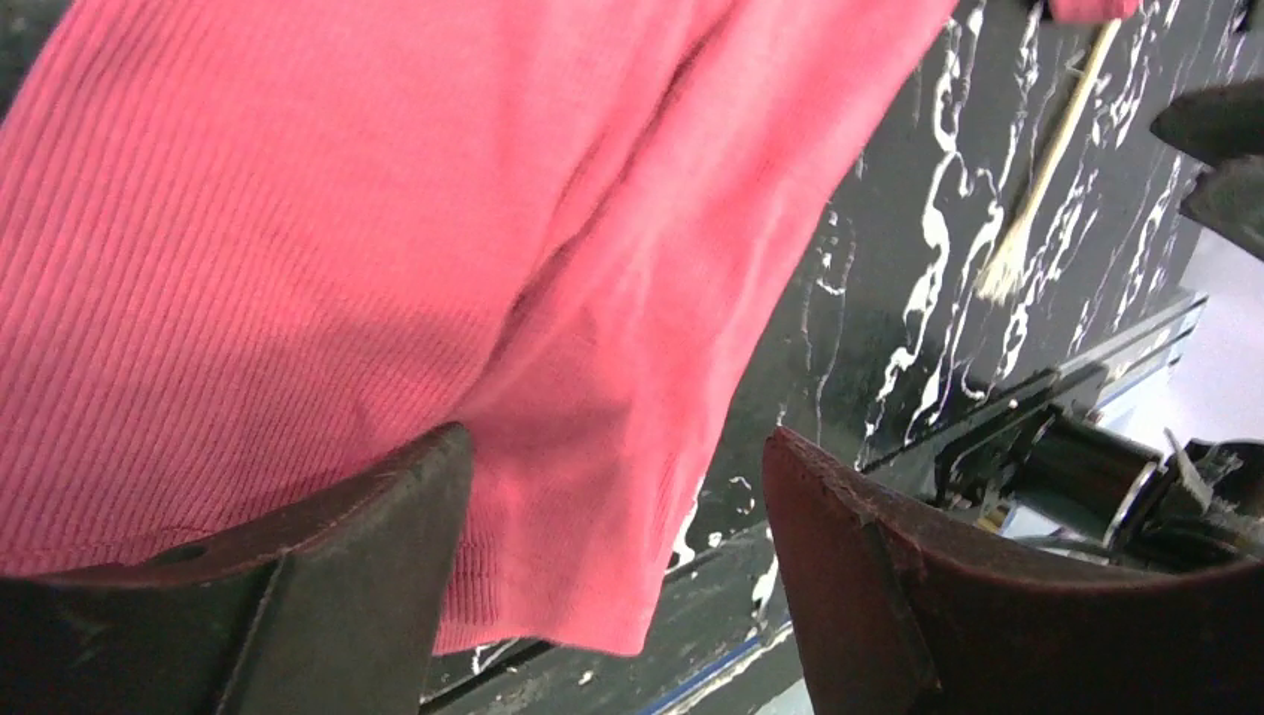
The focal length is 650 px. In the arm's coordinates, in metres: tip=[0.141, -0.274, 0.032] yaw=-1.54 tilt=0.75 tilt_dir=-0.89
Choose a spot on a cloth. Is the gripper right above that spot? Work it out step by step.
Cloth: at (383, 216)
Where the gripper would land: (578, 416)
Error right in the picture ≈ -0.039 m
Error up in the picture ≈ 0.055 m
Picture right, in the arm's axes = (cos(yaw), sin(yaw)) = (cos(-1.54), sin(-1.54)) = (0.031, -1.000)
Picture up, in the arm's axes = (-sin(yaw), cos(yaw)) = (1.000, 0.031)
Move = error right * picture right + error up * picture up = -0.039 * (0.031, -1.000) + 0.055 * (1.000, 0.031) = (0.054, 0.041) m
Target = tip + move = (0.141, -0.274) + (0.054, 0.041) = (0.195, -0.233) m
Distance to move = sqrt(0.054^2 + 0.041^2) = 0.068 m
Lined up (within 0.02 m)? 0.068 >= 0.02, so no
